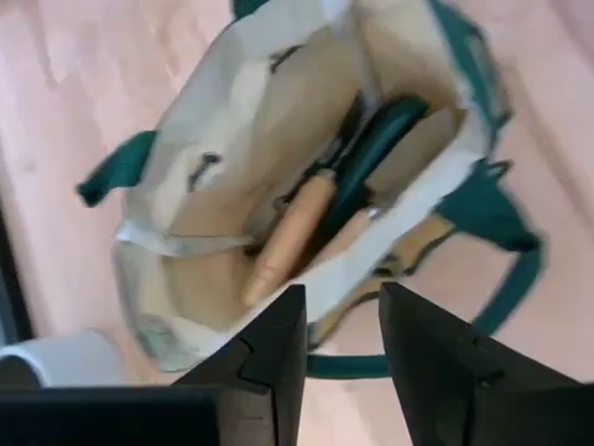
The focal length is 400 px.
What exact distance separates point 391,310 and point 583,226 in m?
0.224

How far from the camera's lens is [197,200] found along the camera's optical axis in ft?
0.699

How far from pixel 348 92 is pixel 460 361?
204mm

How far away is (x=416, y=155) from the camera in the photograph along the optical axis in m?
0.226

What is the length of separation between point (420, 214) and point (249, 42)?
0.116 metres

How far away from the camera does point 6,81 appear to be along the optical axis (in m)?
0.455

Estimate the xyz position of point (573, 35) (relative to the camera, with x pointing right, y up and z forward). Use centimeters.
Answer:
(18.0, 12.2, 25.7)

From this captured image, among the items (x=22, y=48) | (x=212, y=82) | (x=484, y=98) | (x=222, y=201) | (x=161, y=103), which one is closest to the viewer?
(x=484, y=98)

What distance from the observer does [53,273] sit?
0.410m

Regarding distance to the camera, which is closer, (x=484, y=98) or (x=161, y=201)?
(x=484, y=98)

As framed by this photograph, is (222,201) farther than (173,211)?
Yes

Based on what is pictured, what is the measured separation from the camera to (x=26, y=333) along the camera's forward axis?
41.1 centimetres

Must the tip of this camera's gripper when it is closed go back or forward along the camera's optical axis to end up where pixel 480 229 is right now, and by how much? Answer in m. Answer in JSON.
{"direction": "forward", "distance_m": 0.047}

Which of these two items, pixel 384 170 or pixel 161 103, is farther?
pixel 161 103

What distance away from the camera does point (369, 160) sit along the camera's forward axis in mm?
237

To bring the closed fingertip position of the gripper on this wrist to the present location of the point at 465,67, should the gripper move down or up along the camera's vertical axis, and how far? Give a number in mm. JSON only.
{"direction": "up", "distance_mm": 79}

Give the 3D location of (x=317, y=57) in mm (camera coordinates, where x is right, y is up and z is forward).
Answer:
(11, 88, 215)

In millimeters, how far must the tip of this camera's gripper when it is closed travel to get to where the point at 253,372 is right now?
52

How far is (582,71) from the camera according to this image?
0.254 metres

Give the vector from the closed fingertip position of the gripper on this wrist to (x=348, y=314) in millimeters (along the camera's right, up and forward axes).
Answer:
(27, -48, 189)

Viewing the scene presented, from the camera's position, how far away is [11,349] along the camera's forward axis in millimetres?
320

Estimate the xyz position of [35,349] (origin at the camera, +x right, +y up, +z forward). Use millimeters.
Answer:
(-210, -102, 320)

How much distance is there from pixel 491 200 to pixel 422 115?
0.092 metres

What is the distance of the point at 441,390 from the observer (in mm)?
68

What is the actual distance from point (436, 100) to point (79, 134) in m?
0.355

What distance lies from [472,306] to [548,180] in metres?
0.096

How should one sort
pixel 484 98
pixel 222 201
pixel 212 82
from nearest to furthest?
pixel 484 98
pixel 212 82
pixel 222 201
